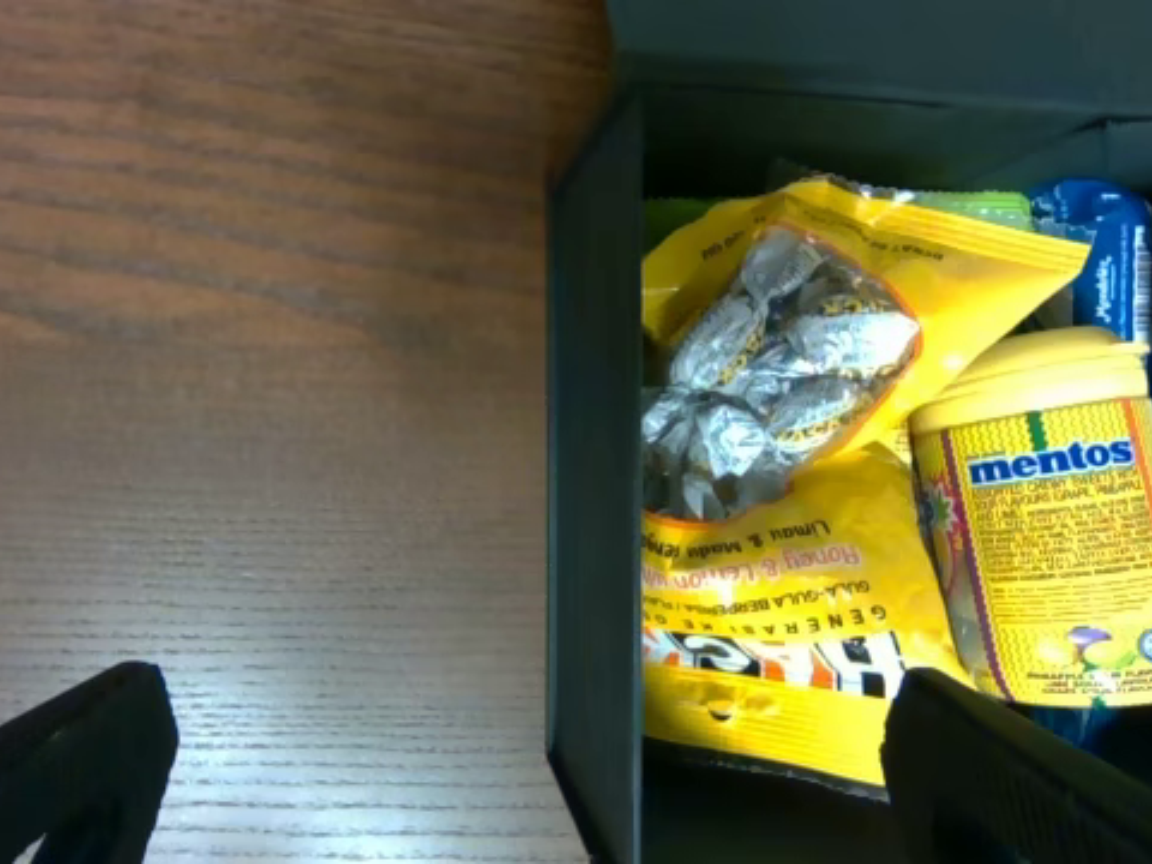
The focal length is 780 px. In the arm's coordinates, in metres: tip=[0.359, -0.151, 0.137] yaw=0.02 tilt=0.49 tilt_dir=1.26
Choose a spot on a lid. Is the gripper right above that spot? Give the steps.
Lid: at (1047, 370)
Spot straight below the gripper: (436, 545)
Gap right in the picture: about 0.146 m
Gap up in the picture: about 0.051 m
Picture right, in the arm's axes = (cos(yaw), sin(yaw)) = (cos(0.02), sin(0.02)) = (1.000, 0.020)
Picture up, in the arm's axes = (-sin(yaw), cos(yaw)) = (-0.020, 1.000)
Move = gap right * picture right + gap up * picture up = 0.146 * (1.000, 0.020) + 0.051 * (-0.020, 1.000) = (0.145, 0.054) m
New position = tip + move = (0.359, -0.151) + (0.145, 0.054) = (0.504, -0.097) m
Length of the move = sqrt(0.145^2 + 0.054^2) = 0.155 m
Lined up (within 0.02 m)? 0.155 >= 0.02, so no
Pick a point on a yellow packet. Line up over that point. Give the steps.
Yellow packet: at (795, 615)
Spot straight below the gripper: (436, 545)
Gap right in the picture: about 0.078 m
Gap up in the picture: about -0.007 m
Picture right, in the arm's axes = (cos(yaw), sin(yaw)) = (cos(0.02), sin(0.02)) = (1.000, 0.020)
Picture up, in the arm's axes = (-sin(yaw), cos(yaw)) = (-0.020, 1.000)
Move = gap right * picture right + gap up * picture up = 0.078 * (1.000, 0.020) + (-0.007) * (-0.020, 1.000) = (0.078, -0.005) m
New position = tip + move = (0.359, -0.151) + (0.078, -0.005) = (0.437, -0.156) m
Length of the move = sqrt(0.078^2 + (-0.005)^2) = 0.078 m
Lined up before the move (within 0.02 m)? 0.078 >= 0.02, so no
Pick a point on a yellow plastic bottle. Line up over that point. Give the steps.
Yellow plastic bottle: at (1078, 620)
Spot straight below the gripper: (436, 545)
Gap right in the picture: about 0.149 m
Gap up in the picture: about -0.009 m
Picture right, in the arm's axes = (cos(yaw), sin(yaw)) = (cos(0.02), sin(0.02)) = (1.000, 0.020)
Picture up, in the arm's axes = (-sin(yaw), cos(yaw)) = (-0.020, 1.000)
Move = gap right * picture right + gap up * picture up = 0.149 * (1.000, 0.020) + (-0.009) * (-0.020, 1.000) = (0.149, -0.006) m
New position = tip + move = (0.359, -0.151) + (0.149, -0.006) = (0.508, -0.157) m
Length of the move = sqrt(0.149^2 + (-0.006)^2) = 0.149 m
Lined up before the move (within 0.02 m)? 0.149 >= 0.02, so no
